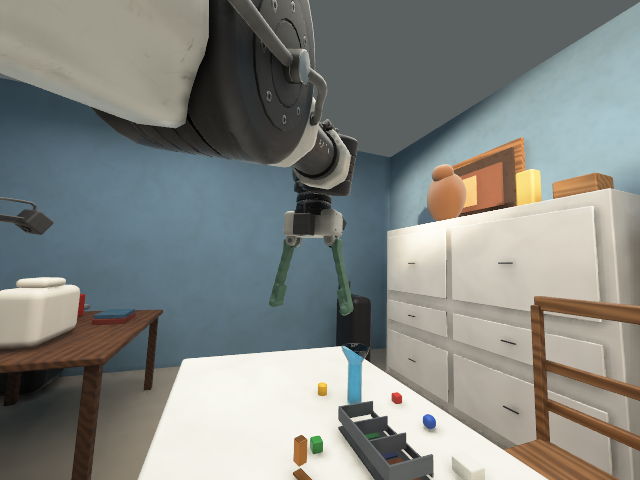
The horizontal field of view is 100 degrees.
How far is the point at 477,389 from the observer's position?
1994 millimetres

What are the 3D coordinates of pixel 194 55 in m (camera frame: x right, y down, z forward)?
(-0.045, -0.067, 0.096)

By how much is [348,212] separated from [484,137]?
6.202 ft

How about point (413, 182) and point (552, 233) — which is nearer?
point (552, 233)

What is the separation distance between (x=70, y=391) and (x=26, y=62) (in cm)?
348.2

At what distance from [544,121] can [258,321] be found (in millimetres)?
3565

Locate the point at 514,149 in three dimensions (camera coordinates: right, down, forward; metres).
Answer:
(1.746, -0.812, 2.397)

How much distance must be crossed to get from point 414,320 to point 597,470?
172.4 cm

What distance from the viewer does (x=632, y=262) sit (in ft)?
4.638

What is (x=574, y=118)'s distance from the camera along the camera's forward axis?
2061 millimetres

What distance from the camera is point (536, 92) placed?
2330 millimetres

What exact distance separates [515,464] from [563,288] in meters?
1.334

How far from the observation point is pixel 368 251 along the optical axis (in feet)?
13.340

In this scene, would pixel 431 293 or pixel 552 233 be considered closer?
pixel 552 233

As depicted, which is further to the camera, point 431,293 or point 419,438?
point 431,293

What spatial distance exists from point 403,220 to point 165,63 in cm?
404.7

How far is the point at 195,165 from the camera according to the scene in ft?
10.839

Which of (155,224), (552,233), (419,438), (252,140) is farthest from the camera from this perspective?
(155,224)

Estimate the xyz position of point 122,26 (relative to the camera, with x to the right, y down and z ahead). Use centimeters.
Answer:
(-5.7, -6.1, 7.7)

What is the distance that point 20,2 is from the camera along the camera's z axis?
6.2cm

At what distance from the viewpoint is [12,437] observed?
1.767 meters

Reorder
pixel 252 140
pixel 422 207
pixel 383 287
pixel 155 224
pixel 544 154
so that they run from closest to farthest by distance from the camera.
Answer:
pixel 252 140, pixel 544 154, pixel 155 224, pixel 422 207, pixel 383 287

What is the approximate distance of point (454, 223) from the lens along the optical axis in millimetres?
2324
